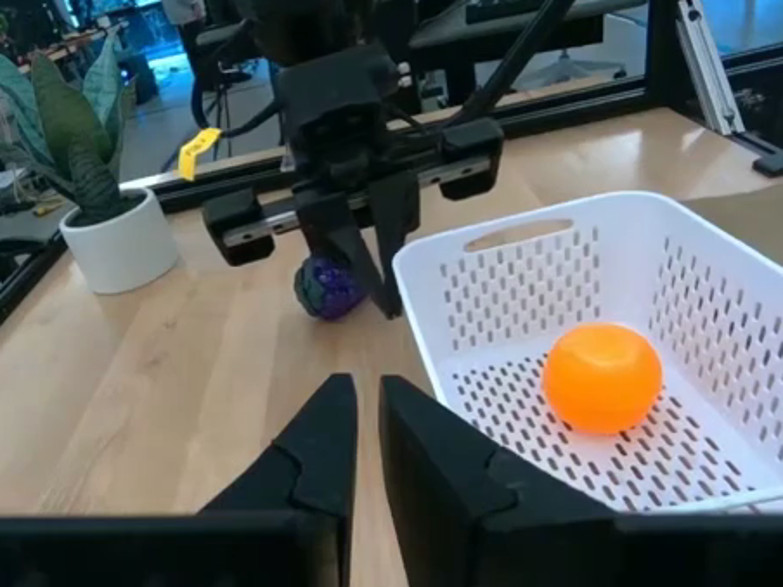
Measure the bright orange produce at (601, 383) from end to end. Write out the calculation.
Physical size ≈ 5.3 cm
Edges: (601, 324), (601, 433)
Size in pixels = 433 - 324 = 109 px
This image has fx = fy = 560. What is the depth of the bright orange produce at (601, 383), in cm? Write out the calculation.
Distance = focal length * physical size / size in pixels = 560 * 5.3 / 109 = 27.2 cm
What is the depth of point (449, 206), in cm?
53.6
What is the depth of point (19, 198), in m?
3.704
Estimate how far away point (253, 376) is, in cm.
39.3
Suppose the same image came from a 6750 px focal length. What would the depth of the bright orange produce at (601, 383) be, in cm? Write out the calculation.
Distance = focal length * physical size / size in pixels = 6750 * 5.3 / 109 = 328.2 cm
